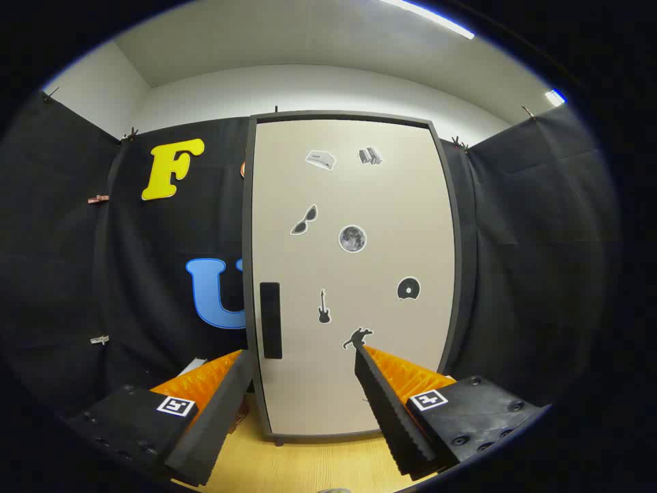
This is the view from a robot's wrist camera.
Is the spot at column 191, row 224 further back in the scene than the cabinet at column 350, row 274?
Yep.
Guess how far the spot at column 302, row 177 is from the lens. Report lengths in inches.
14 in.
Please give distance of the cabinet at column 350, row 274 from the spot at column 302, row 177. Report lengths in inches.
8 in.
Please report the distance between the lens and the spot at column 357, row 276. Report lengths in inches.
13 in.
how far away is the spot at column 221, row 194 from the camera in this shot
Report lengths in inches.
30 in.
